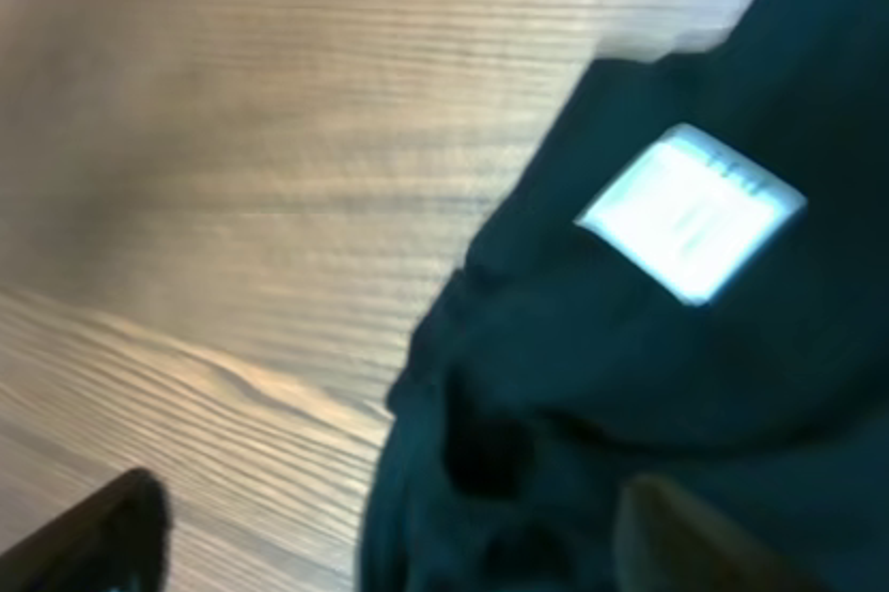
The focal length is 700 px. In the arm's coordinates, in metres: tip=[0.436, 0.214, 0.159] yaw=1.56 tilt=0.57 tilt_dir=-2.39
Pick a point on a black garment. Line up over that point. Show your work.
Black garment: pixel (804, 392)
Going straight down, the gripper lands at: (525, 391)
Error right in the picture ~ 0.059 m
Error up in the picture ~ 0.004 m
Picture right, in the arm's axes = (cos(yaw), sin(yaw)) = (cos(1.56), sin(1.56)) = (0.011, 1.000)
Picture up, in the arm's axes = (-sin(yaw), cos(yaw)) = (-1.000, 0.011)
Move = error right * picture right + error up * picture up = 0.059 * (0.011, 1.000) + 0.004 * (-1.000, 0.011) = (-0.003, 0.059) m
New position = tip + move = (0.436, 0.214) + (-0.003, 0.059) = (0.433, 0.273) m
Length of the move = sqrt((-0.003)**2 + 0.059**2) = 0.059 m
Lined up before the move (within 0.02 m)? 0.059 >= 0.02, so no
